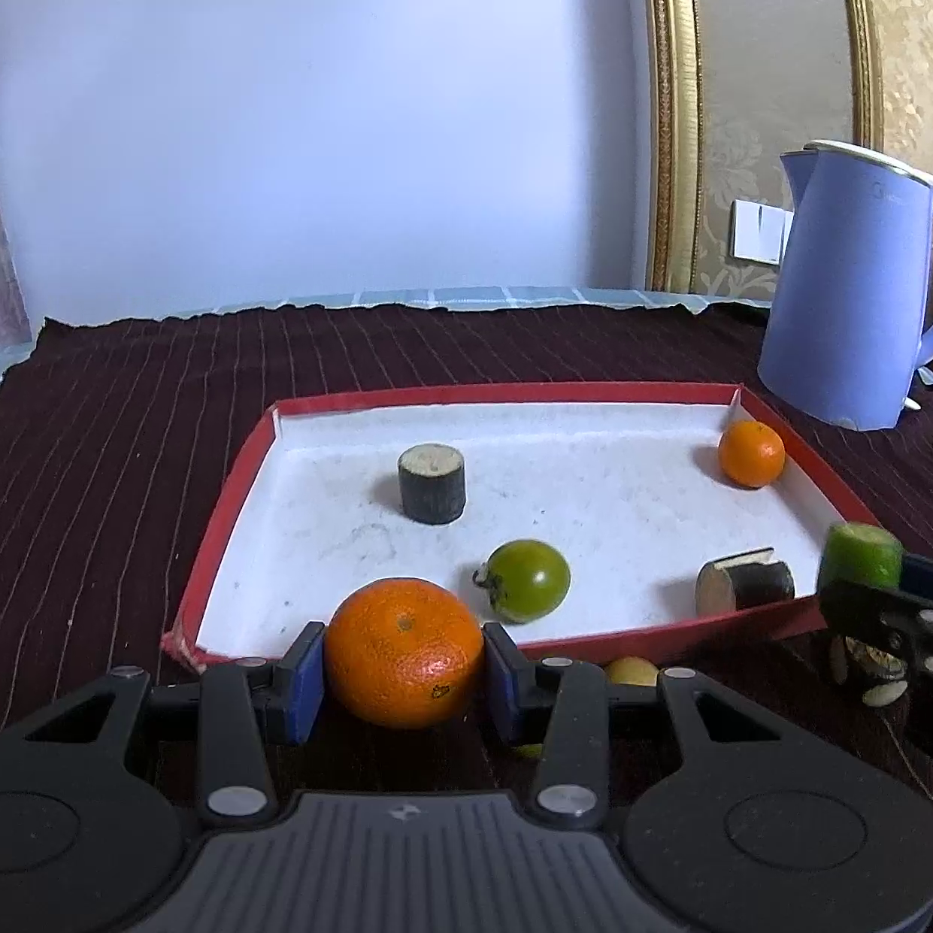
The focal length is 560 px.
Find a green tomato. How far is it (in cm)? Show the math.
Location: (526, 581)
Opposite edges: (489, 601), (563, 556)
Size in the image = sqrt((563 - 489)^2 + (601 - 556)^2) = 87 px
Real size ≈ 3.4 cm
Distance = focal length * real size / size in the image = 560 * 3.4 / 87 = 21.9 cm
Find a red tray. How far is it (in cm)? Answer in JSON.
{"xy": [229, 503], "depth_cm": 25.8}
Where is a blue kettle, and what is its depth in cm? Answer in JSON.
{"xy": [860, 286], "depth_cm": 29.9}
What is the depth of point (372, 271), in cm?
88.0
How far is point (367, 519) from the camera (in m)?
0.287
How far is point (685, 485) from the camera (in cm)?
29.4
